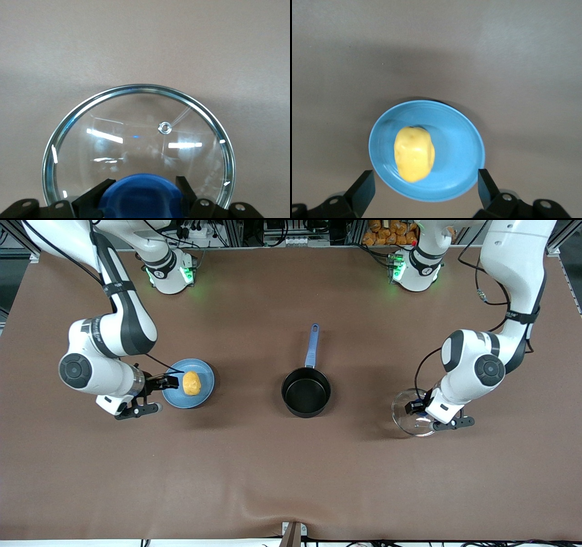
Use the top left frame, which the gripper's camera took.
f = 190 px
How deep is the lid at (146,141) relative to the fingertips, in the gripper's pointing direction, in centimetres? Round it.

It's 6 cm.

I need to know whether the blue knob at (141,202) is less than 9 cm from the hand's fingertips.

yep

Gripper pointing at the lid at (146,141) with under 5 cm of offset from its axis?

yep

